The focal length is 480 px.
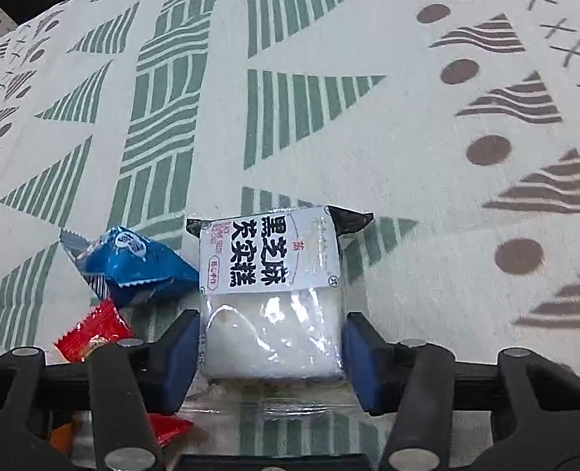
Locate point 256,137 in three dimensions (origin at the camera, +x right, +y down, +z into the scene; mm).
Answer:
(-16, -47, 228)

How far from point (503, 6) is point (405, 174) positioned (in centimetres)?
11.7

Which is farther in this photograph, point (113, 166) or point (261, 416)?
point (113, 166)

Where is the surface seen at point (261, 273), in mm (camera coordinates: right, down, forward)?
(-8, 11, 140)

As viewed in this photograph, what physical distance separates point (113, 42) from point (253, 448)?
32.1cm

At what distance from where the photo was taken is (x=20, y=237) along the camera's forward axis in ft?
0.844

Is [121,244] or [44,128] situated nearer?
[121,244]

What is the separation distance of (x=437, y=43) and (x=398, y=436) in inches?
7.97

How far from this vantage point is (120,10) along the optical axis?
1.221 ft

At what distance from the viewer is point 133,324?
0.196 m

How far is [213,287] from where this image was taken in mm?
141

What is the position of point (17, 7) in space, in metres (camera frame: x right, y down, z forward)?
(-0.766, -0.632, 1.095)

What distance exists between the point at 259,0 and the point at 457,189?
0.198 metres

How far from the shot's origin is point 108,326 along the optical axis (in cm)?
17.9

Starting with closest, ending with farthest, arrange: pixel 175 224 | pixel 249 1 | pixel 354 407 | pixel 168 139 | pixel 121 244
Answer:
pixel 354 407 < pixel 121 244 < pixel 175 224 < pixel 168 139 < pixel 249 1

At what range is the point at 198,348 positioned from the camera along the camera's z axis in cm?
12.8

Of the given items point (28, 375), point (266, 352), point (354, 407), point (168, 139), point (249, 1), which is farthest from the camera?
point (249, 1)

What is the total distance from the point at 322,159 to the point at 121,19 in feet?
0.877

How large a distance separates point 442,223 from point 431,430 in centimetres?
11.7

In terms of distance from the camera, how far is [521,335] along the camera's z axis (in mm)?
143

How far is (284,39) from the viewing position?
0.261m

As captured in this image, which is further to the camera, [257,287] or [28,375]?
[257,287]

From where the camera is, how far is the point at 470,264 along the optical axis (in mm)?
161
